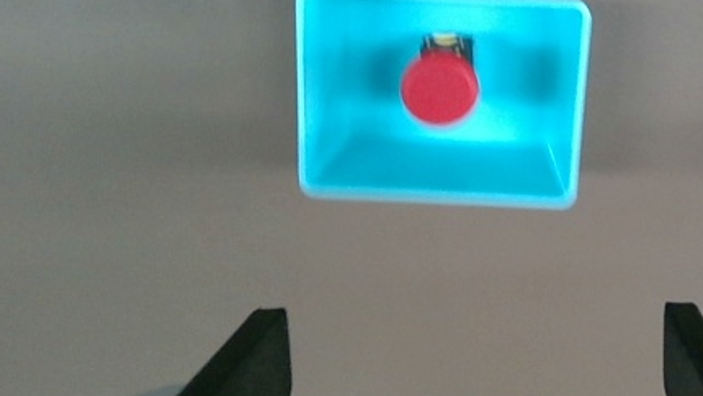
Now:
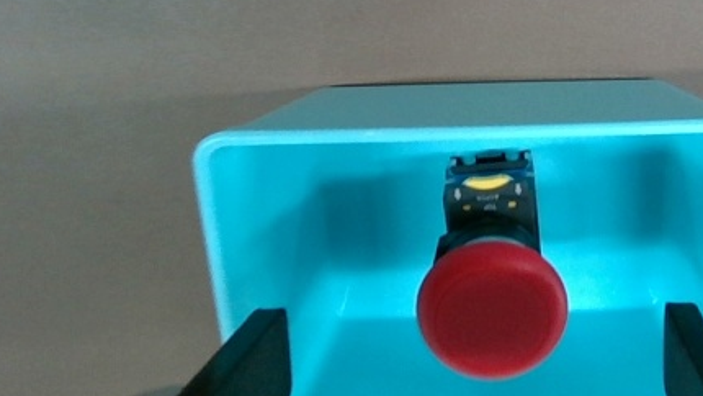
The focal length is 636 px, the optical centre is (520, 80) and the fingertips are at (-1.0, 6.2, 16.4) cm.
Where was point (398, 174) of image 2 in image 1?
[393, 48]
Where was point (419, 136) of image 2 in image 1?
out of view
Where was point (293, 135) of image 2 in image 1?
out of view
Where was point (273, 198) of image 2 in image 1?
[327, 38]
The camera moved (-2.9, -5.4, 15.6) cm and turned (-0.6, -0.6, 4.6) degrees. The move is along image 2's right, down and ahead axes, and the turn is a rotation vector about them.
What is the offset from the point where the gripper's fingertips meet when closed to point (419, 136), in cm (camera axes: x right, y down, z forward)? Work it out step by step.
Same point in image 1: out of view, so can't triangulate
Estimated depth ≈ 15.7 cm
Right of the camera = (x - centre x) * depth / focal length = (419 - 520) * 15.7 / 636 = -2.5 cm
Down from the camera = (y - centre y) * depth / focal length = (136 - 80) * 15.7 / 636 = 1.4 cm
From the fingertips = (right, down, depth) - fingertips = (-2.5, 1.4, 15.7) - (-1.0, 6.2, 16.4) = (-1.5, -4.8, -0.7) cm
If I closed now, would that point be between the fingertips? no
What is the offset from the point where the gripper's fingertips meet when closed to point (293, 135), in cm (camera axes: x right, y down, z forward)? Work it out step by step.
Same point in image 1: out of view, so can't triangulate
Estimated depth ≈ 15.5 cm
Right of the camera = (x - centre x) * depth / focal length = (293 - 520) * 15.5 / 636 = -5.5 cm
Down from the camera = (y - centre y) * depth / focal length = (135 - 80) * 15.5 / 636 = 1.3 cm
From the fingertips = (right, down, depth) - fingertips = (-5.5, 1.3, 15.5) - (-1.0, 6.2, 16.4) = (-4.5, -4.9, -0.9) cm
If I closed now, would that point be between the fingertips? no
